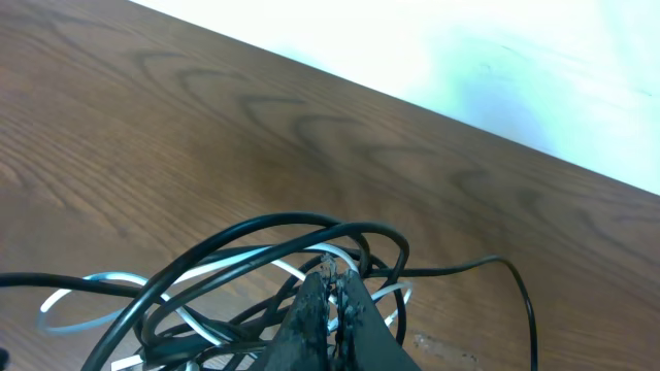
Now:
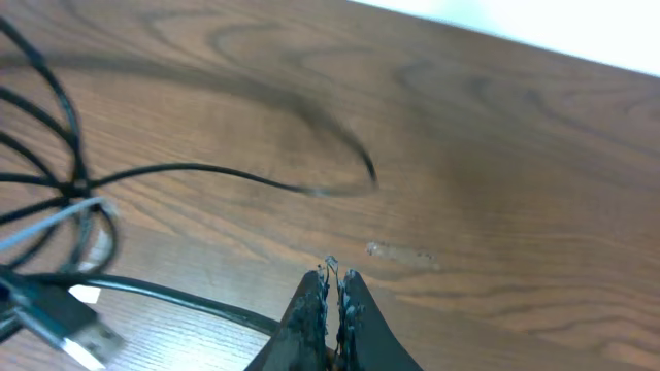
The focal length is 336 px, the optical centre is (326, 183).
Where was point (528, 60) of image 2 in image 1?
[580, 181]
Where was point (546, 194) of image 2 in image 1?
[595, 314]
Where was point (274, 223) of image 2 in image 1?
hidden
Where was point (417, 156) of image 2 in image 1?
[469, 256]
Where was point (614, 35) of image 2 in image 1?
out of view
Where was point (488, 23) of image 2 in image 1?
[543, 143]
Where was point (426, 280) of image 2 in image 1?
out of view
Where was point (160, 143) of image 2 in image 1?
[238, 208]
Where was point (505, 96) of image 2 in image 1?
[557, 211]
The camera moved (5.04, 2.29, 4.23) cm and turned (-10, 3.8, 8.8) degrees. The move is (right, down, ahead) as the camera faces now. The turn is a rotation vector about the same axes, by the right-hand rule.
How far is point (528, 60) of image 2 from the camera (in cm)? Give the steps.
Match in image 1: (580, 181)
Lens distortion: small
Corrected for the turn = (580, 181) rotated by (10, -3.8, -8.8) degrees = (545, 87)
Parallax in y = 87 − 60 = 27 px
Pixels from centre = 87 − 183 = -96 px
Depth = (focal length × move down − pixels from centre × move ahead) / parallax = (336 × 2.29 − (-96) × 4.23) / 27 = (769.44 − (-406.08)) / 27 = 1175.52 / 27 = 43.5 cm
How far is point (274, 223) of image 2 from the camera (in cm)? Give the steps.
Match in image 1: hidden, so can't triangulate
Depth by eye ≈ 37.5 cm
